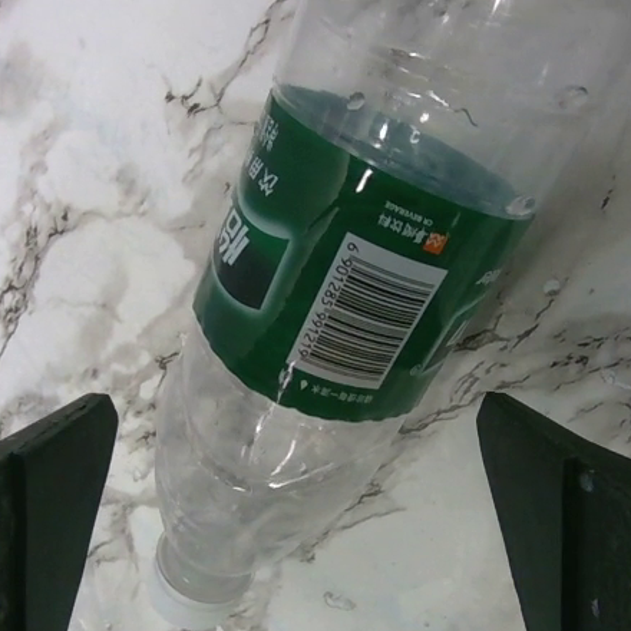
how much do we shift the wrist sideways to center the fingers on the bottle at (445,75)
In meters, please. Answer in JSON. Count right as positive. -> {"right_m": 0.040}
How far ahead of the fingertips is the bottle, measured along the gripper's pointing direction in meters? Answer in JSON. -> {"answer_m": 0.072}
